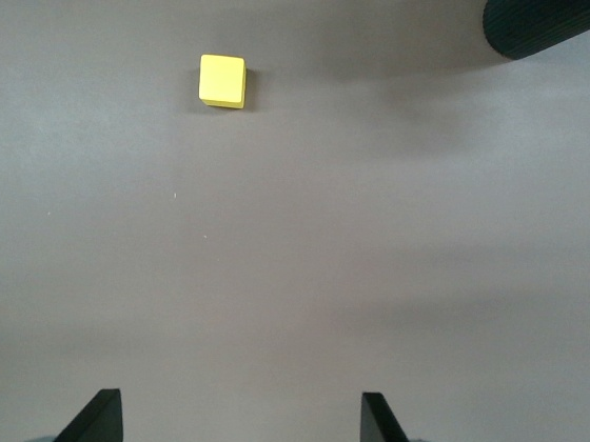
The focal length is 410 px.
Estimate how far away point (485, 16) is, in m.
0.50
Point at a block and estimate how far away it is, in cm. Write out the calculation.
Position in the image: (222, 80)
Edge pixels: (199, 80), (246, 83)
Apparent size = √((246 - 199)² + (83 - 80)²) = 47 px
True size ≈ 5.4 cm
Depth = focal length × true size / apparent size = 410 × 5.4 / 47 = 47.1 cm
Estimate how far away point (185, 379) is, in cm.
60.3
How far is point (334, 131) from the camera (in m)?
0.53
